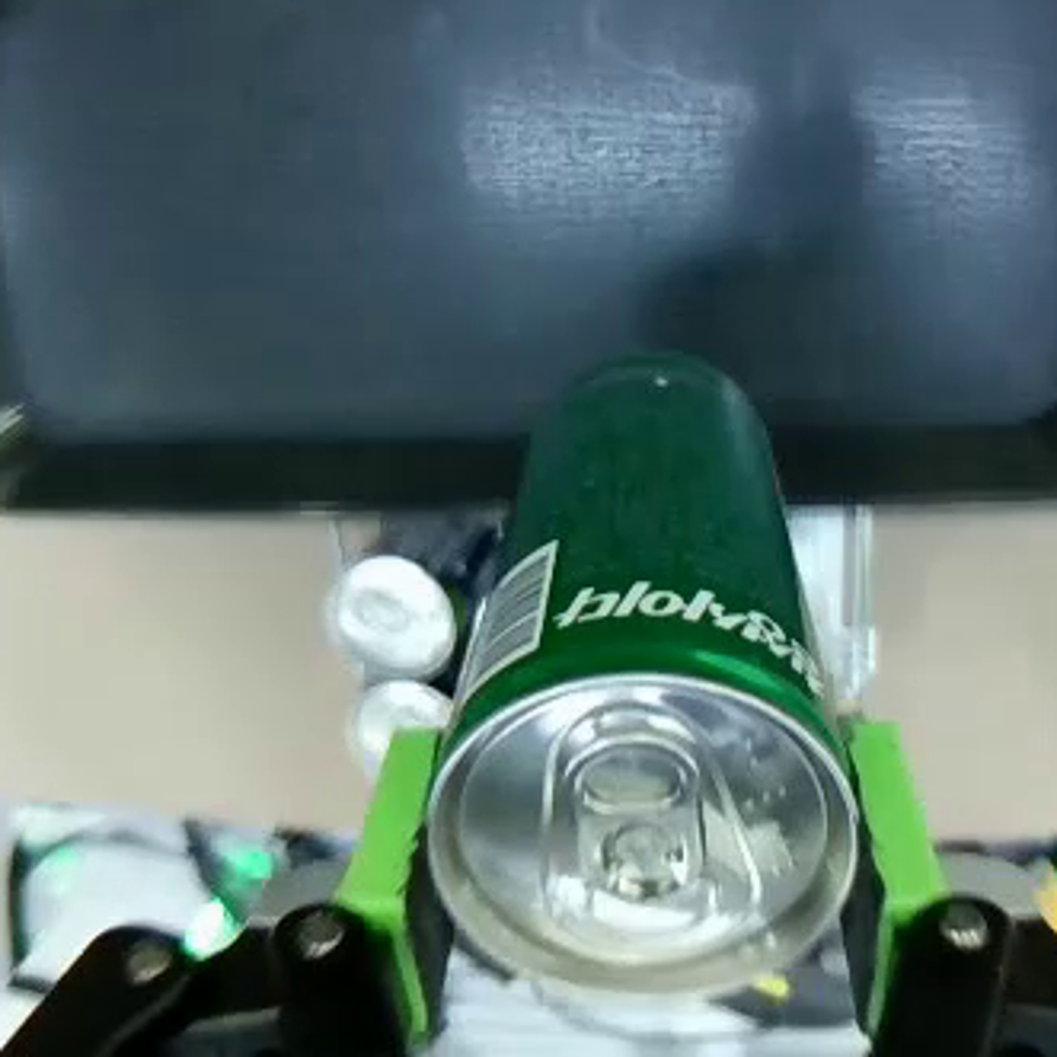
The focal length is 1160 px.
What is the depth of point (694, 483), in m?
0.175
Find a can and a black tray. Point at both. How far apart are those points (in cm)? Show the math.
Can: at (391, 617), depth ≈ 43.1 cm
Black tray: at (474, 11), depth ≈ 31.0 cm
Offset across the image ≈ 19.8 cm
Depth offset = 43.1 − 31.0 = 12.1 cm
Straight-line distance = √(offset across the image² + depth offset²) = √(19.8² + 12.1²) = 23.2 cm
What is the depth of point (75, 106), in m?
0.328
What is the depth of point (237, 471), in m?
0.347
